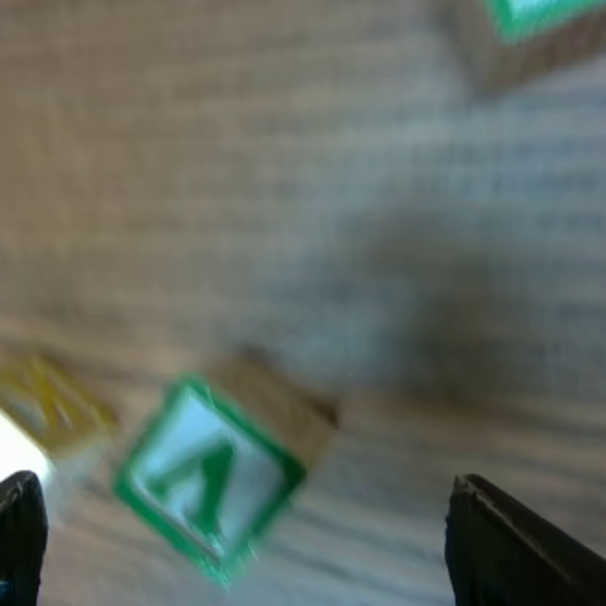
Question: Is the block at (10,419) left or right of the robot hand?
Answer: Pretty sure it's left.

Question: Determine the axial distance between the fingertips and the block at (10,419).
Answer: Around 2.8 cm to go.

